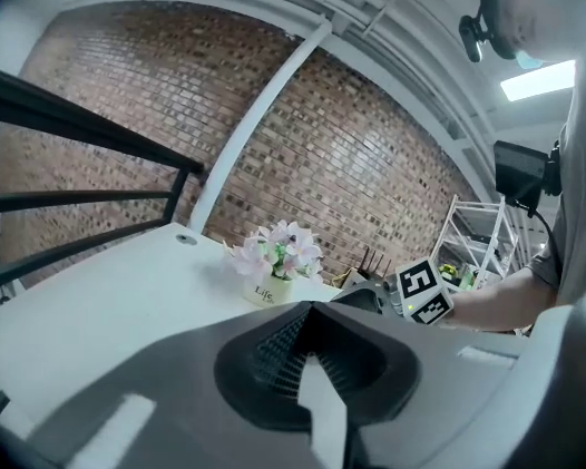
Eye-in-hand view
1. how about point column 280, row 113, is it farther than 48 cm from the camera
Yep.
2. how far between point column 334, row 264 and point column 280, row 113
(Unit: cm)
About 126.5 cm apart.
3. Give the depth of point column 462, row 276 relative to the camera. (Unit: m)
I'd say 1.209 m.
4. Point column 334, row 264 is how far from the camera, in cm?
It's about 136.9 cm away.
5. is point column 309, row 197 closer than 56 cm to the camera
Nope.
